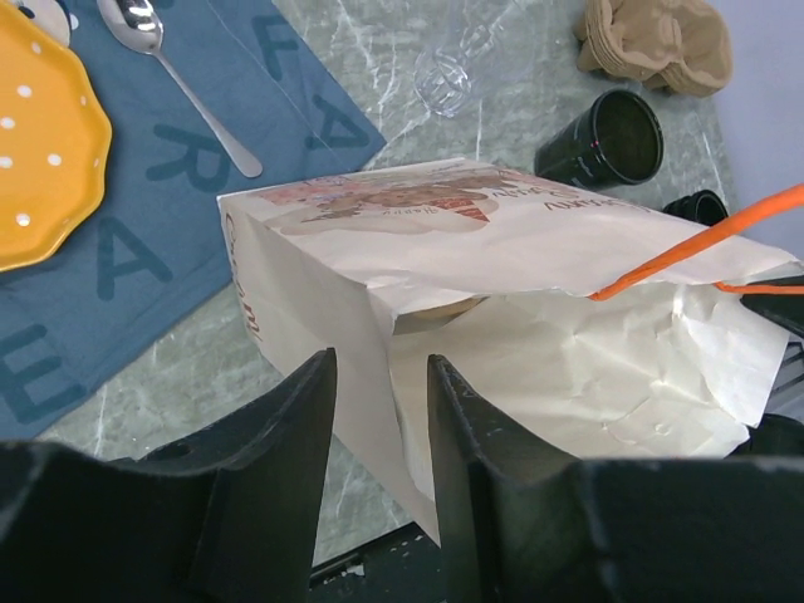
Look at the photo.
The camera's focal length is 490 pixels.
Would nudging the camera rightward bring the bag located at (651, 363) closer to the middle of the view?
yes
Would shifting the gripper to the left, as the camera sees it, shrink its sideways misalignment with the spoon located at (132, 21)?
yes
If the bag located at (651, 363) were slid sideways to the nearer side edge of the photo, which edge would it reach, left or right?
right
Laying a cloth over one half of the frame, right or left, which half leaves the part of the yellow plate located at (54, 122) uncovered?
right
